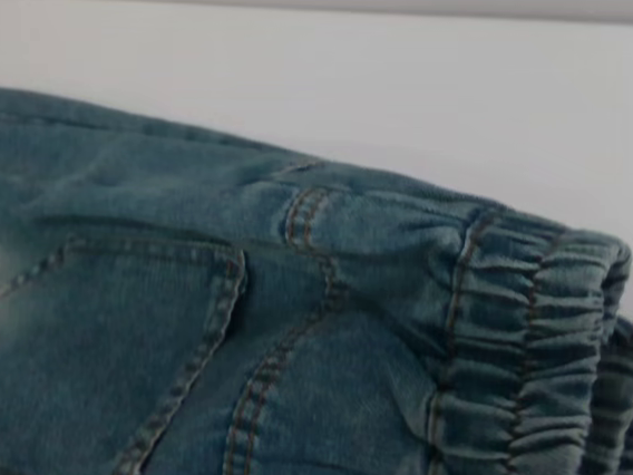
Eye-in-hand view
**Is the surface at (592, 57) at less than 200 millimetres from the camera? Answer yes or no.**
no

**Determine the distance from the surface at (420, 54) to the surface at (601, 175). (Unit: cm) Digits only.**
11.5

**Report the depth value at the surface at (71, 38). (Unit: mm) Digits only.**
435

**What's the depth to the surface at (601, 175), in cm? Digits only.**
27.6

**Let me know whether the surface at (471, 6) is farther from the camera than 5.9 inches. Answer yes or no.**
yes

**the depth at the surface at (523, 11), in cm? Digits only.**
33.6

